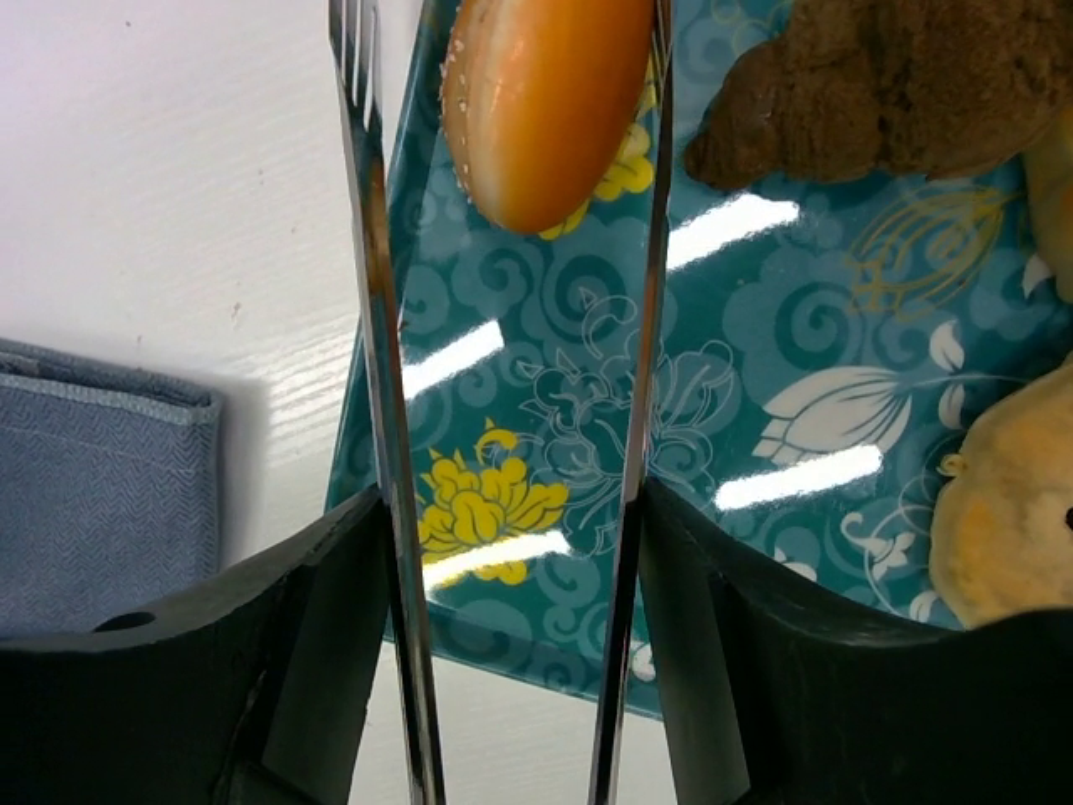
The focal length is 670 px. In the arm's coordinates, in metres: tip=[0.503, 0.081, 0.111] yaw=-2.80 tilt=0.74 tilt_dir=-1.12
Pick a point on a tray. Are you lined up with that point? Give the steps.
Tray: pixel (552, 436)
Where the gripper would land if lowered vertically: (545, 437)
Error right in the picture: about 0.002 m
Error up in the picture: about 0.000 m
Picture right, in the arm's axes = (cos(yaw), sin(yaw)) = (cos(-2.80), sin(-2.80)) = (-0.942, -0.335)
Picture up, in the arm's axes = (-sin(yaw), cos(yaw)) = (0.335, -0.942)
Move = error right * picture right + error up * picture up = 0.002 * (-0.942, -0.335) + 0.000 * (0.335, -0.942) = (-0.002, -0.001) m
New position = tip + move = (0.503, 0.081) + (-0.002, -0.001) = (0.501, 0.080) m
Length of the move = sqrt((-0.002)^2 + (-0.001)^2) = 0.002 m
Lined up (within 0.02 m)? 0.002 < 0.02, so yes
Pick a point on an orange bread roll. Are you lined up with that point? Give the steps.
Orange bread roll: pixel (544, 93)
Where the gripper would land if lowered vertically: (545, 437)
Error right in the picture: about 0.005 m
Error up in the picture: about 0.089 m
Picture right, in the arm's axes = (cos(yaw), sin(yaw)) = (cos(-2.80), sin(-2.80)) = (-0.942, -0.335)
Picture up, in the arm's axes = (-sin(yaw), cos(yaw)) = (0.335, -0.942)
Move = error right * picture right + error up * picture up = 0.005 * (-0.942, -0.335) + 0.089 * (0.335, -0.942) = (0.025, -0.086) m
New position = tip + move = (0.503, 0.081) + (0.025, -0.086) = (0.528, -0.005) m
Length of the move = sqrt(0.025^2 + (-0.086)^2) = 0.090 m
Lined up (within 0.02 m)? 0.090 >= 0.02, so no
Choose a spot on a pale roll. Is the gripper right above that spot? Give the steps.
Pale roll: pixel (1006, 503)
Where the gripper would land if lowered vertically: (545, 437)
Error right in the picture: about 0.133 m
Error up in the picture: about -0.014 m
Picture right, in the arm's axes = (cos(yaw), sin(yaw)) = (cos(-2.80), sin(-2.80)) = (-0.942, -0.335)
Picture up, in the arm's axes = (-sin(yaw), cos(yaw)) = (0.335, -0.942)
Move = error right * picture right + error up * picture up = 0.133 * (-0.942, -0.335) + (-0.014) * (0.335, -0.942) = (-0.130, -0.031) m
New position = tip + move = (0.503, 0.081) + (-0.130, -0.031) = (0.373, 0.050) m
Length of the move = sqrt((-0.130)^2 + (-0.031)^2) = 0.134 m
Lined up (within 0.02 m)? 0.134 >= 0.02, so no
